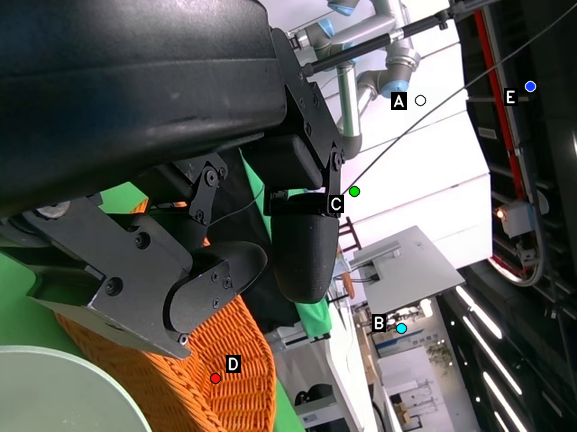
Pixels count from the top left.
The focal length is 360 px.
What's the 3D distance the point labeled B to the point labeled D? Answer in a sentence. The distance separating the point labeled B and the point labeled D is roughly 15.3 ft.
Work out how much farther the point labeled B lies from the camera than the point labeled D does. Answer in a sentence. The depth gap between the point labeled D and the farther point labeled B is 13.8 ft.
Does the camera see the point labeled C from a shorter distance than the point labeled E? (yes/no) yes
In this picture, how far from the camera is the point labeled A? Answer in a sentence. From where the picture was taken, the point labeled A is about 6.1 ft away.
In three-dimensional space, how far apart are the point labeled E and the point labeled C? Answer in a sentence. The segment joining the point labeled E and the point labeled C has a length of 7.9 ft.
